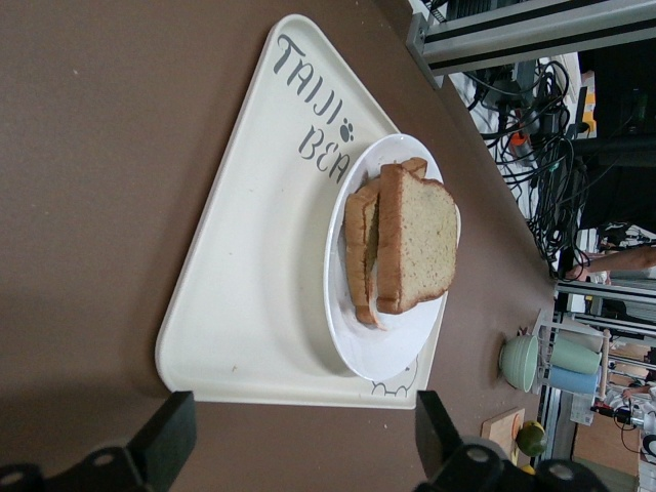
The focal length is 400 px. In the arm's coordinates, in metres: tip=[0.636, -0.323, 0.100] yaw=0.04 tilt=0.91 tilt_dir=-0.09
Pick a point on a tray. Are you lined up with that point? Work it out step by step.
Tray: at (244, 337)
Where the gripper would land if lowered straight down: (175, 341)
Gap right in the image: about 0.050 m
Gap up in the image: about -0.016 m
Image right, in the arm's axes = (cos(yaw), sin(yaw)) = (cos(0.04), sin(0.04)) = (0.999, 0.040)
Image up, in the arm's axes = (-sin(yaw), cos(yaw)) = (-0.040, 0.999)
Move = gap right * image right + gap up * image up = 0.050 * (0.999, 0.040) + (-0.016) * (-0.040, 0.999) = (0.051, -0.014) m
Goal = tip + move = (0.636, -0.323) + (0.051, -0.014) = (0.687, -0.337) m
Length of the move = sqrt(0.051^2 + (-0.014)^2) = 0.053 m
Lined up (within 0.02 m)? 0.053 >= 0.02, so no
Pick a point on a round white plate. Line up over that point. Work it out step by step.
Round white plate: at (376, 354)
Where the gripper would land if lowered straight down: (175, 341)
Gap right in the image: about 0.183 m
Gap up in the image: about -0.073 m
Image right, in the arm's axes = (cos(yaw), sin(yaw)) = (cos(0.04), sin(0.04)) = (0.999, 0.040)
Image up, in the arm's axes = (-sin(yaw), cos(yaw)) = (-0.040, 0.999)
Move = gap right * image right + gap up * image up = 0.183 * (0.999, 0.040) + (-0.073) * (-0.040, 0.999) = (0.186, -0.066) m
Goal = tip + move = (0.636, -0.323) + (0.186, -0.066) = (0.822, -0.389) m
Length of the move = sqrt(0.186^2 + (-0.066)^2) = 0.197 m
Lined up to begin with (within 0.02 m)? 0.197 >= 0.02, so no
